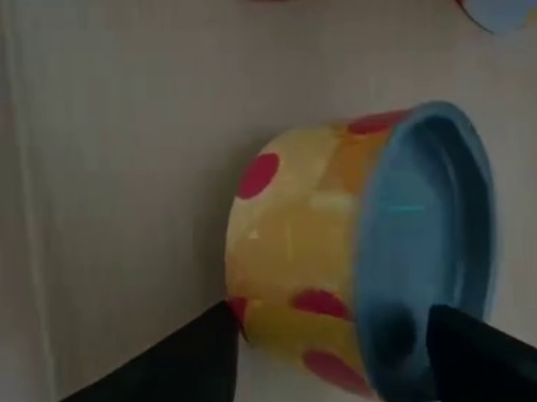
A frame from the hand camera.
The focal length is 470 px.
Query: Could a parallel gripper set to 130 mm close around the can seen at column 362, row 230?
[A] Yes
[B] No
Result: A
